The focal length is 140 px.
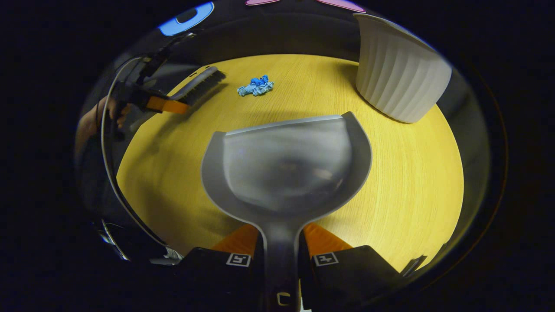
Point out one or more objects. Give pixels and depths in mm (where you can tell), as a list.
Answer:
- trash (255,86): 248 mm
- table (412,173)
- broom (200,84): 226 mm

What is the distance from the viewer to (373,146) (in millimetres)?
169

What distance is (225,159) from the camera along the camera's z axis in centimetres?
18.2

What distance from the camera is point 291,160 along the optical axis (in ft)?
0.555

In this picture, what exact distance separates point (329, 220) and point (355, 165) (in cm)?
7.9

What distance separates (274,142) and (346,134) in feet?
0.316

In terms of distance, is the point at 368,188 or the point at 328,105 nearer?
the point at 368,188

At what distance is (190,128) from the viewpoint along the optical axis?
9.70 inches

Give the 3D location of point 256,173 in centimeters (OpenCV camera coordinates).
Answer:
(-2.7, 2.0, 17.0)

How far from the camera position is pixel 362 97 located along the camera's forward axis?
21.5 centimetres

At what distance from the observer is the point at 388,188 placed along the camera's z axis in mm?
139

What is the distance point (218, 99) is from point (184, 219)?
11.36 inches

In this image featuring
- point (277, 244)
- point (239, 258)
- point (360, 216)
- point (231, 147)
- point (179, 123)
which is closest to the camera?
point (239, 258)

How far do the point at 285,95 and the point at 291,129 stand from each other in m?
0.113

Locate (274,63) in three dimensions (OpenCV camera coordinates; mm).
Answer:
(-11, -328, 322)

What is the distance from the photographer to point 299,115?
0.699 ft

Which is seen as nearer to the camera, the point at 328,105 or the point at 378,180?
the point at 378,180

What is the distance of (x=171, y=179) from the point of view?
0.201 meters
